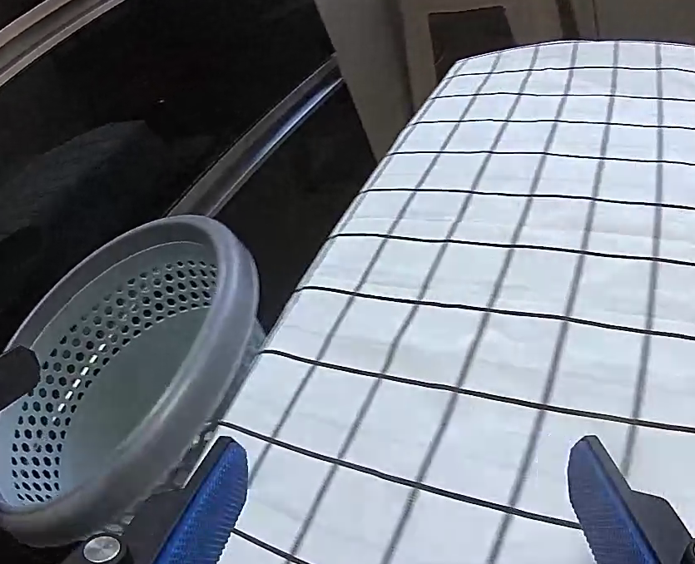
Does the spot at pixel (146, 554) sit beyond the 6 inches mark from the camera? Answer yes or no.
No.
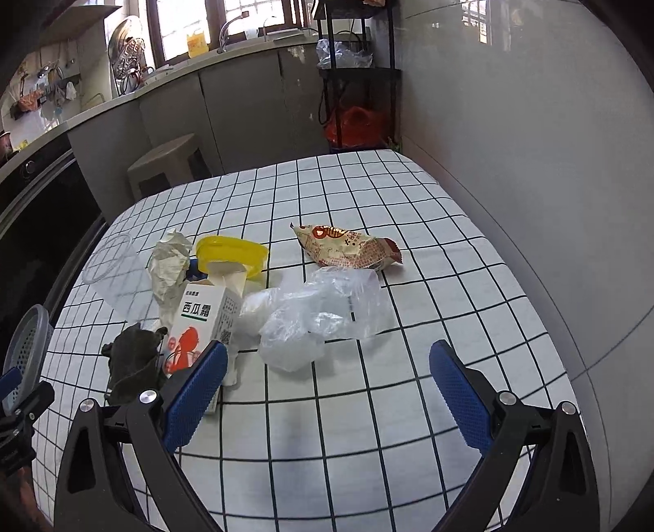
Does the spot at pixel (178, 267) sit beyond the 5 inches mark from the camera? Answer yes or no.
Yes.
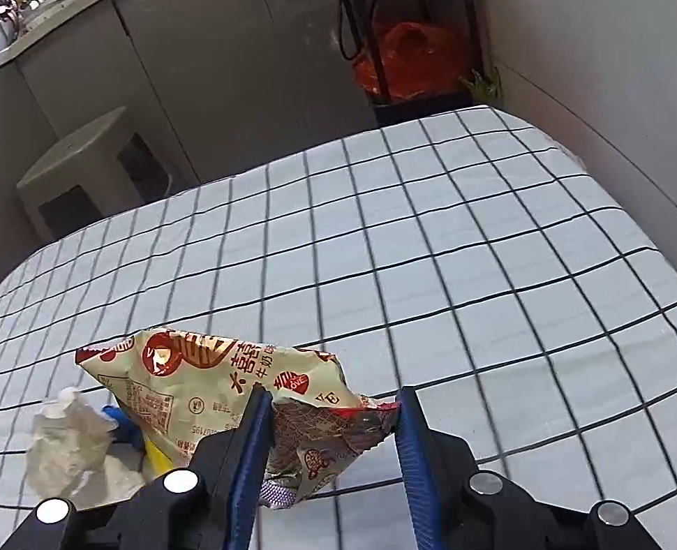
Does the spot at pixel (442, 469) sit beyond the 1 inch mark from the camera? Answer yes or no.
Yes.
